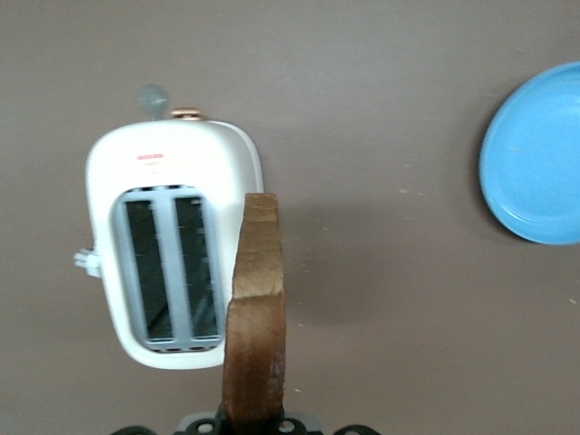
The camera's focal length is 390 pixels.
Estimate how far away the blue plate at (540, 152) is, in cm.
43.9
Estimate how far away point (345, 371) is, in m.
0.539
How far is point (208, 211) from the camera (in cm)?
32.1
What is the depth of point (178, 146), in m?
0.305
